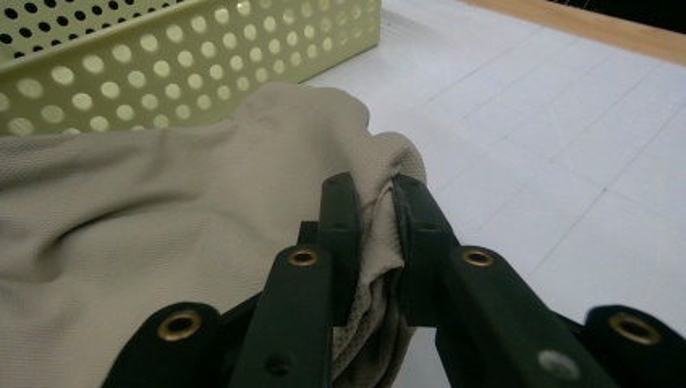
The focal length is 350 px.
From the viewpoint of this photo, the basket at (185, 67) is 212 mm away.
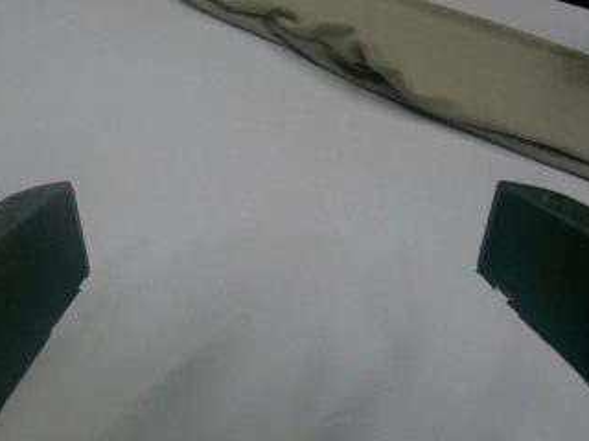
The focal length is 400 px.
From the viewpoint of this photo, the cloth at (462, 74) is 283 mm away.
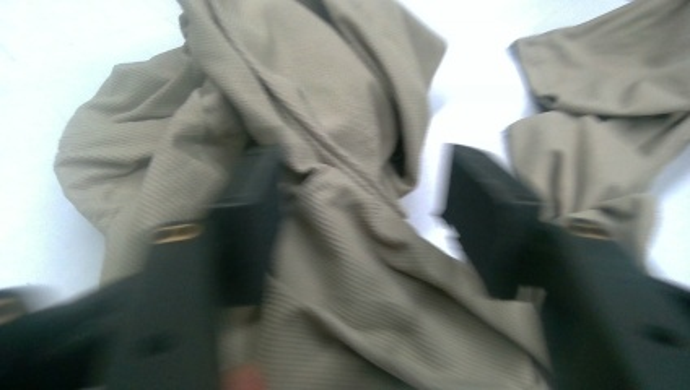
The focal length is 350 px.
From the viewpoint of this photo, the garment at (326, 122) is 148 mm away.
